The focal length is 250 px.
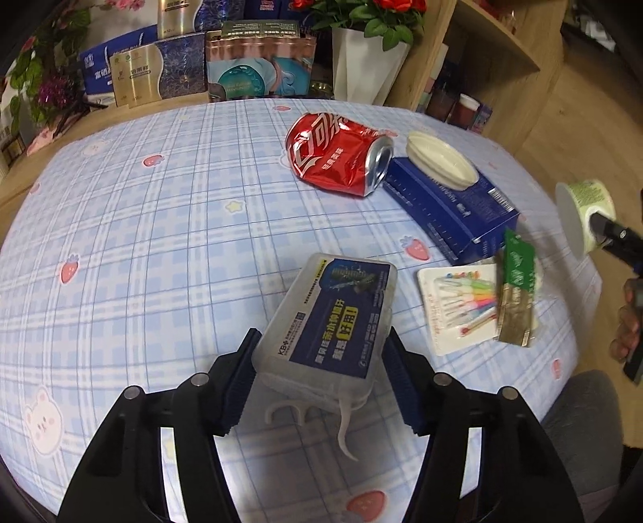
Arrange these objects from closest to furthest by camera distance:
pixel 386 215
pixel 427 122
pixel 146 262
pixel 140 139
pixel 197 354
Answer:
pixel 197 354, pixel 146 262, pixel 386 215, pixel 140 139, pixel 427 122

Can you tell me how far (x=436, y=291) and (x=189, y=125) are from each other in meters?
0.375

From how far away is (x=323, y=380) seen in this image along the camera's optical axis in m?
0.088

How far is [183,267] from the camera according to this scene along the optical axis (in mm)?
162

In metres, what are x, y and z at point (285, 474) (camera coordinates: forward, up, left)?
(0.102, -0.116, 0.019)

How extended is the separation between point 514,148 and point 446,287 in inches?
32.74

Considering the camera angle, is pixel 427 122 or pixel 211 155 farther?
pixel 427 122

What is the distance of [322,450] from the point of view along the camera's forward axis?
0.114 meters

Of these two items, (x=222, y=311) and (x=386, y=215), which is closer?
(x=222, y=311)

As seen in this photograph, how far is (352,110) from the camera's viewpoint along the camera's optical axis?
0.389 meters

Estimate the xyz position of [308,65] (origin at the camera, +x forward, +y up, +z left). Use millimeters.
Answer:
(345, 372, 20)

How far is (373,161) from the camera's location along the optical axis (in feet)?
0.651

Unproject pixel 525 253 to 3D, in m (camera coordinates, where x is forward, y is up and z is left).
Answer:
(0.191, 0.014, -0.214)

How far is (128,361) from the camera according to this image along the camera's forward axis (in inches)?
4.58

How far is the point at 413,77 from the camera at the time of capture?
0.409m

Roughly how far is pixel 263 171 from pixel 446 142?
1.265ft

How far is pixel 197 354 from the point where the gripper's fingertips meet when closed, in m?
0.078

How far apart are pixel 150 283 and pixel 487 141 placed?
0.835 metres

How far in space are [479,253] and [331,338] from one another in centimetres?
16.2

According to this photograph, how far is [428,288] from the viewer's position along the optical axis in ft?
0.600

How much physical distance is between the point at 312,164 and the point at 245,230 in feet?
0.304

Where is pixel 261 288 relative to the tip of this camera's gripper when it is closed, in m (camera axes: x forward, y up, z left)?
(0.035, 0.020, 0.040)

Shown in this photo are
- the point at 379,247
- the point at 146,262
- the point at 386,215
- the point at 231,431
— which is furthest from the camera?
the point at 386,215

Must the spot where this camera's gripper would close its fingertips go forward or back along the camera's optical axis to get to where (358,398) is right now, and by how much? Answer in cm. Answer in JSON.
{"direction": "back", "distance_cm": 4.6}

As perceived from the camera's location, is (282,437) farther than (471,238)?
No

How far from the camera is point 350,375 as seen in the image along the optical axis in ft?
0.292

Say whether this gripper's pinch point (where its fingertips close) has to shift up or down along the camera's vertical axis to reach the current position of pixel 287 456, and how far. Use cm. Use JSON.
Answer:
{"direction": "down", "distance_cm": 7.2}
